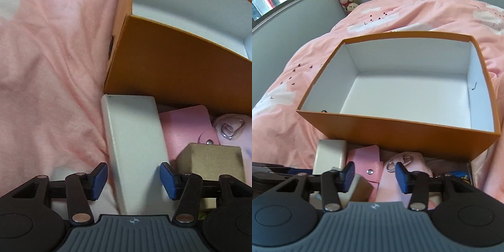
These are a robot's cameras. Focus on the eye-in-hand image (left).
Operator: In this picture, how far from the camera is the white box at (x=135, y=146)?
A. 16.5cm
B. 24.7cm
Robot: A. 16.5cm
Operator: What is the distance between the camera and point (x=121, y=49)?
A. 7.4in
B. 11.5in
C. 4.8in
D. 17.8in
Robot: C. 4.8in
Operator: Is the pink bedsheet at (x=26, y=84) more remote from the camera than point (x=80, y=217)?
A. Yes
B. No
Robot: A. Yes
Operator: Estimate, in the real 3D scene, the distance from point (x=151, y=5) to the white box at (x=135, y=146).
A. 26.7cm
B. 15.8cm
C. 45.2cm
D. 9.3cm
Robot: A. 26.7cm
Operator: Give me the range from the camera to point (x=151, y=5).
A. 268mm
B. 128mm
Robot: A. 268mm
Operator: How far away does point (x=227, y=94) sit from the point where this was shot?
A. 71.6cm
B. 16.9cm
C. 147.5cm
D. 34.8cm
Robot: B. 16.9cm
